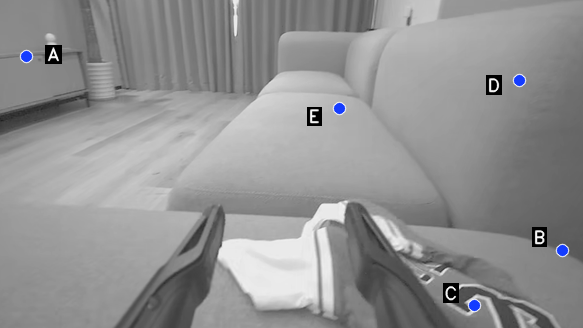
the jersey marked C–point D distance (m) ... 0.404
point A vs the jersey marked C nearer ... jersey marked C
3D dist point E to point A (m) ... 2.255
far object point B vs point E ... point E
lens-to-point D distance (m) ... 0.470
